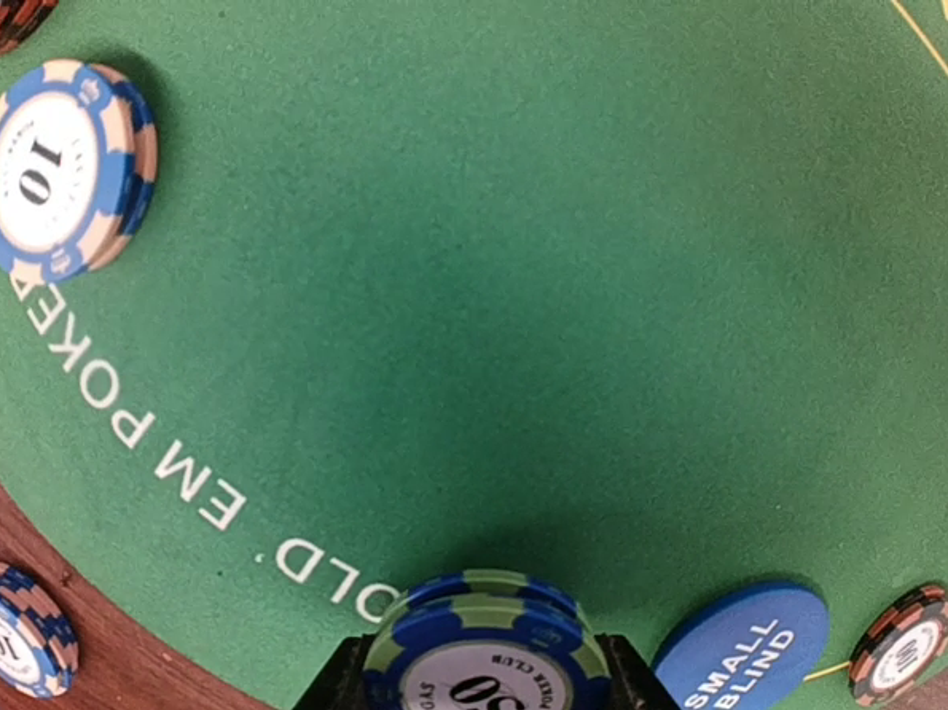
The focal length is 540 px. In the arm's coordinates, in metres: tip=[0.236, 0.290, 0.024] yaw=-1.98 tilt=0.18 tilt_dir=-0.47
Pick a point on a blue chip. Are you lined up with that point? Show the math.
Blue chip: at (733, 659)
Where the gripper would land: (483, 667)
Offset right in the picture ≈ 0.057 m
Offset up in the picture ≈ -0.014 m
Picture right, in the arm's axes = (cos(yaw), sin(yaw)) = (cos(-1.98), sin(-1.98)) = (-0.398, -0.917)
Picture up, in the arm's axes = (-sin(yaw), cos(yaw)) = (0.917, -0.398)
Move = offset right × picture right + offset up × picture up = 0.057 × (-0.398, -0.917) + (-0.014) × (0.917, -0.398) = (-0.036, -0.047) m
Goal = tip + move = (0.236, 0.290) + (-0.036, -0.047) = (0.200, 0.243) m
Distance to move = √((-0.036)² + (-0.047)²) = 0.059 m
Lined up (within 0.02 m)? 0.059 ≥ 0.02, so no
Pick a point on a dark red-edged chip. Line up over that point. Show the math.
Dark red-edged chip: at (907, 637)
Where the gripper would land: (483, 667)
Offset right in the picture ≈ 0.119 m
Offset up in the picture ≈ -0.024 m, ignoring height (the point only appears above the landing spot because of the viewpoint)
Picture right, in the arm's axes = (cos(yaw), sin(yaw)) = (cos(-1.98), sin(-1.98)) = (-0.398, -0.917)
Picture up, in the arm's axes = (-sin(yaw), cos(yaw)) = (0.917, -0.398)
Move = offset right × picture right + offset up × picture up = 0.119 × (-0.398, -0.917) + (-0.024) × (0.917, -0.398) = (-0.069, -0.100) m
Goal = tip + move = (0.236, 0.290) + (-0.069, -0.100) = (0.167, 0.190) m
Distance to move = √((-0.069)² + (-0.100)²) = 0.121 m
Lined up before the move (within 0.02 m)? 0.121 ≥ 0.02, so no
